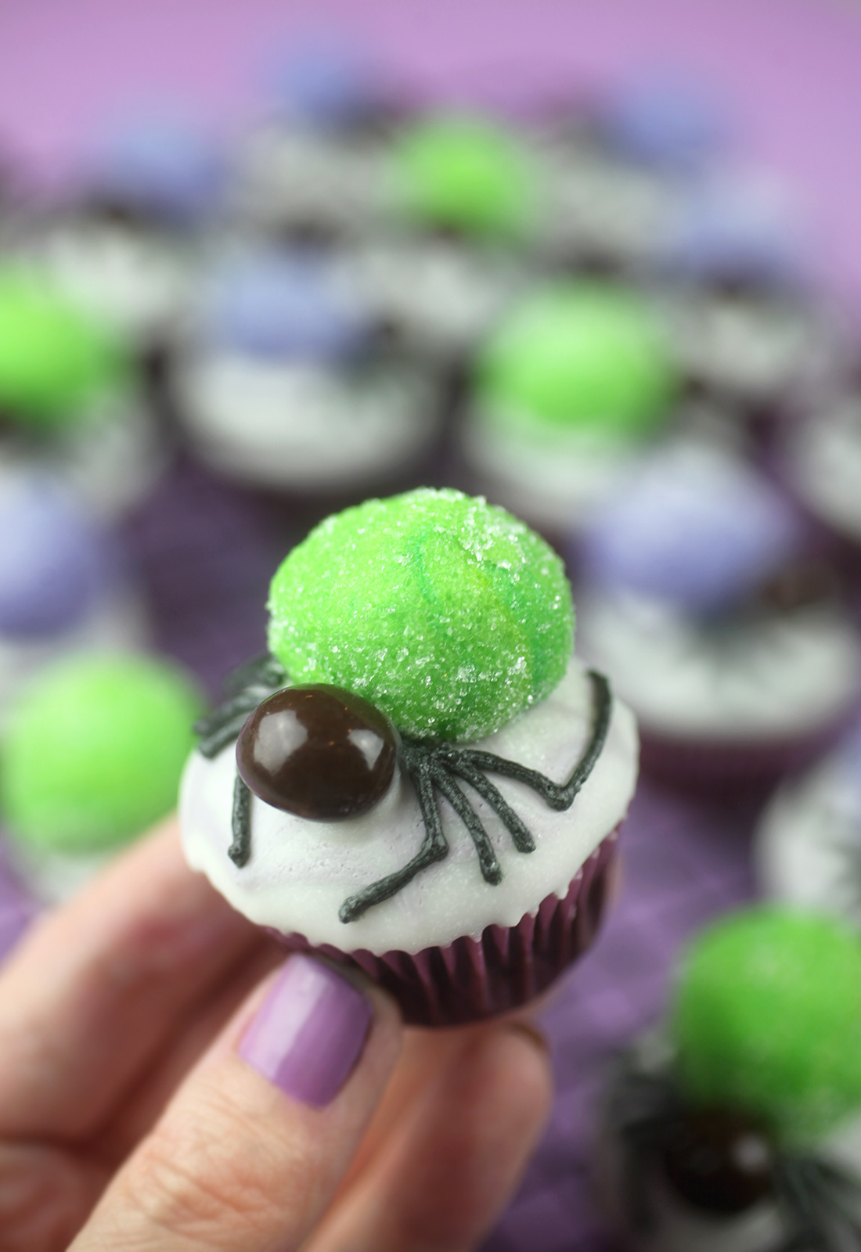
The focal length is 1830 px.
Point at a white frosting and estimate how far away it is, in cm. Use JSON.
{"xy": [397, 834], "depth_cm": 16.3}
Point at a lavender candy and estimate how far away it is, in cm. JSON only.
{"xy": [692, 531], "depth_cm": 27.7}
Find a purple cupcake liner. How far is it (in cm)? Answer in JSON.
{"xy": [491, 955], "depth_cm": 17.2}
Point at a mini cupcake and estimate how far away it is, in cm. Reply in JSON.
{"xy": [417, 759], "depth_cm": 16.5}
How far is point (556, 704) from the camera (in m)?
0.174
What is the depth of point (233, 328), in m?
0.343
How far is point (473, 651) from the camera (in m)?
0.162
